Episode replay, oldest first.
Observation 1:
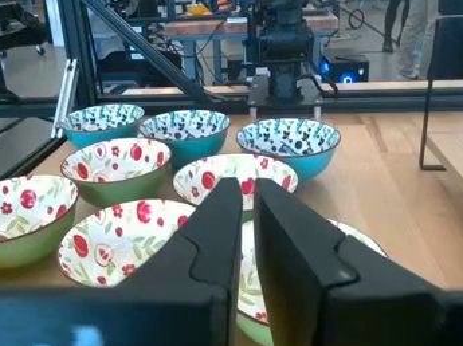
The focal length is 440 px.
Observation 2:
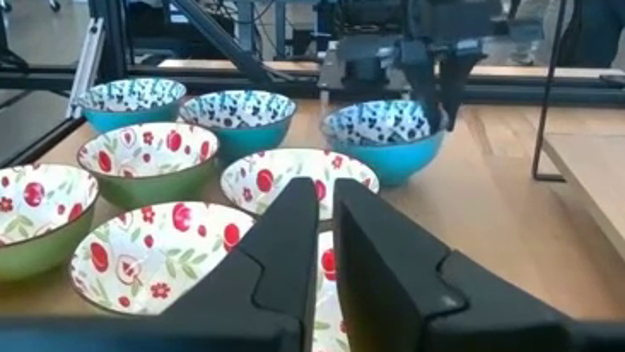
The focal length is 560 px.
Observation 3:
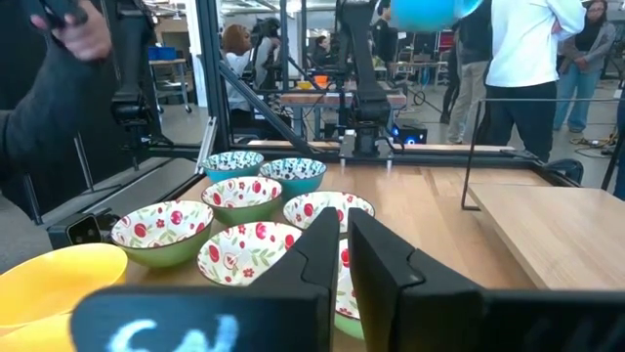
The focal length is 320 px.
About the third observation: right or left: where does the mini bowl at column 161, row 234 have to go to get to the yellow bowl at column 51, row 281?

Left.

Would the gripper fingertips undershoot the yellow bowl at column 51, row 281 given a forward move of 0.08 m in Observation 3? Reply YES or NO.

YES.

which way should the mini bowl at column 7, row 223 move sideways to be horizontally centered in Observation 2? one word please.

Right.

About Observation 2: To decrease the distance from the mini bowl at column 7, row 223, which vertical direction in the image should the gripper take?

Down.

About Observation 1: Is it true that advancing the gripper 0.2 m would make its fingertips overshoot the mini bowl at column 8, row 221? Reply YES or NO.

NO.

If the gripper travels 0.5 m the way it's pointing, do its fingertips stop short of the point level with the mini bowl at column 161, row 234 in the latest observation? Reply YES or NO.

NO.

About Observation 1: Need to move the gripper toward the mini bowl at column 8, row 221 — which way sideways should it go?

Left.

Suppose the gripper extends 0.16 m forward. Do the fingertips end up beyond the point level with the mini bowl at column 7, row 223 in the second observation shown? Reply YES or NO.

NO.

